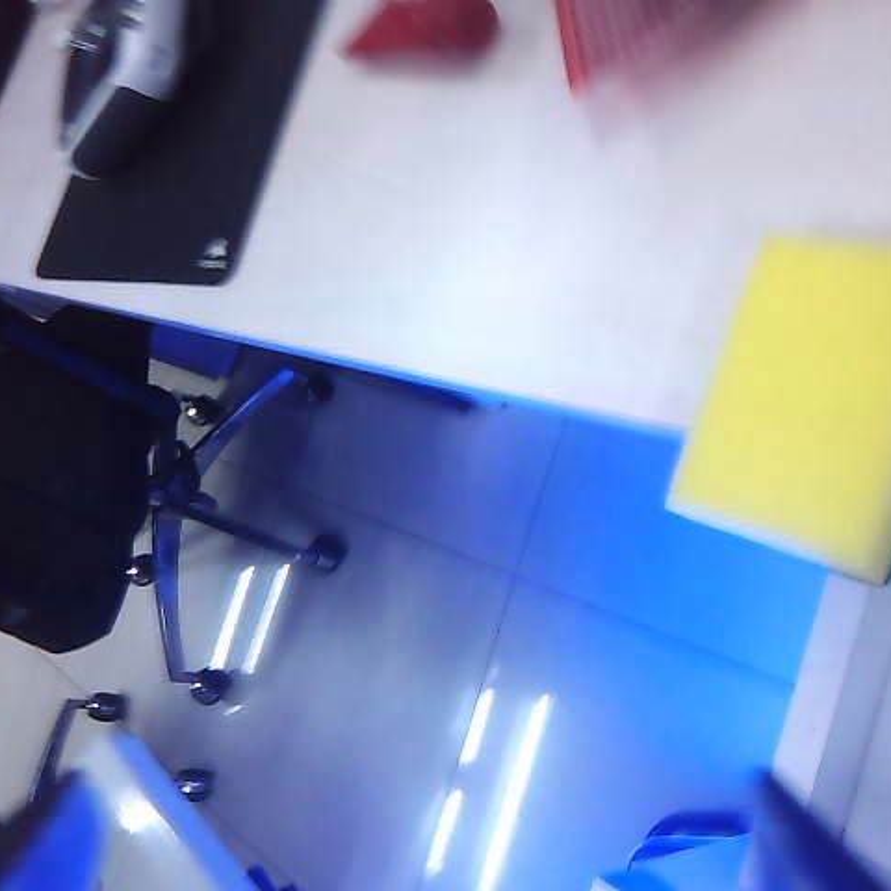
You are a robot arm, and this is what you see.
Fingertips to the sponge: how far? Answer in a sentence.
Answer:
The Euclidean distance from the gripper fingertips to the sponge is 20.2 cm.
